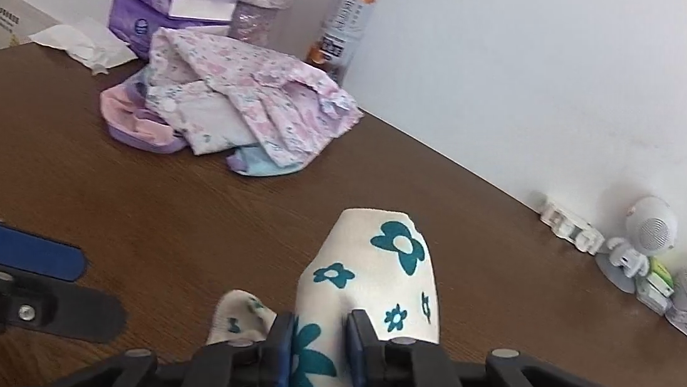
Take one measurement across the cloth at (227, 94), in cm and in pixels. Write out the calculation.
Physical span ≈ 24.3 cm
Endpoints: (147, 73), (349, 128)
Apparent span = √((349 - 147)² + (128 - 73)²) = 209 px
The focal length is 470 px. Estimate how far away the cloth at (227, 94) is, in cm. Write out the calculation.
Depth = focal length × physical span / apparent span = 470 × 24.3 / 209 = 54.6 cm
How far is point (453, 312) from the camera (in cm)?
38.9
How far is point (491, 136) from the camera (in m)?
0.649
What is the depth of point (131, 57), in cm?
54.0
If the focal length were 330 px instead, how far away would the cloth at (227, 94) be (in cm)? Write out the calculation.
Depth = focal length × physical span / apparent span = 330 × 24.3 / 209 = 38.4 cm
